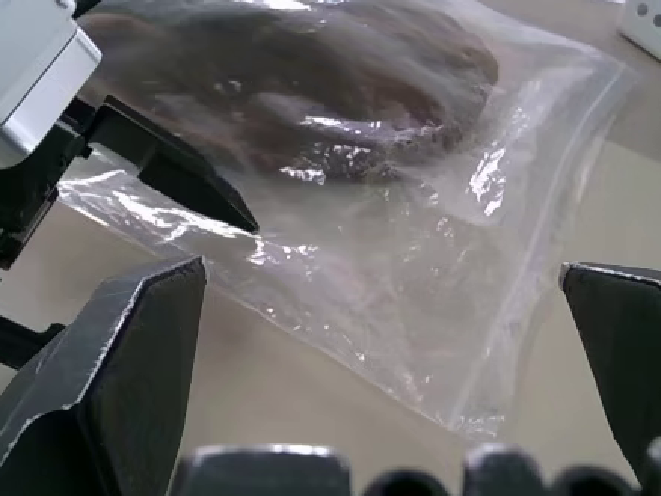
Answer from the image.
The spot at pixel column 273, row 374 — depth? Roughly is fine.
8 inches
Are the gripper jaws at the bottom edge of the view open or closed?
Open
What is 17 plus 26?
43
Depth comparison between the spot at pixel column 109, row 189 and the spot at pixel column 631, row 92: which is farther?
the spot at pixel column 631, row 92
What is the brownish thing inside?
A clear plastic bag
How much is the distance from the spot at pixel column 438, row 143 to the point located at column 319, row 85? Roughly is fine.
3 inches
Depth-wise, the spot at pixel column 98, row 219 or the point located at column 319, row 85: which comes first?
the spot at pixel column 98, row 219
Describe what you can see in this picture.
A clear zip-top plastic bag with something brownish inside lies on a pale surface, with dark gripper jaws at the edges and part of another black and silver robot gripper at the left.
